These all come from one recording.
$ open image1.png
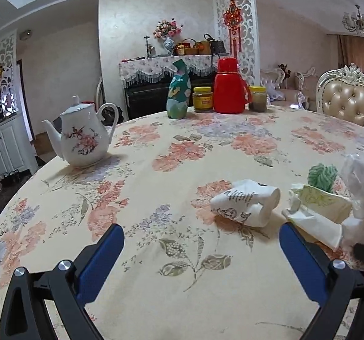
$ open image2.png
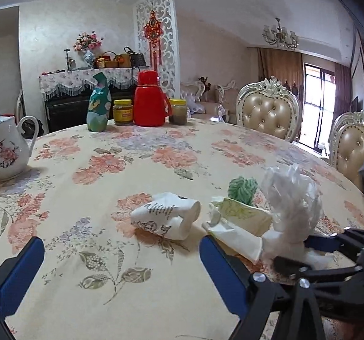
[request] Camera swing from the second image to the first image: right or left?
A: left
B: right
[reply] A
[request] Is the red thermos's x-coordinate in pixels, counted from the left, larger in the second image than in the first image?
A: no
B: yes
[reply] A
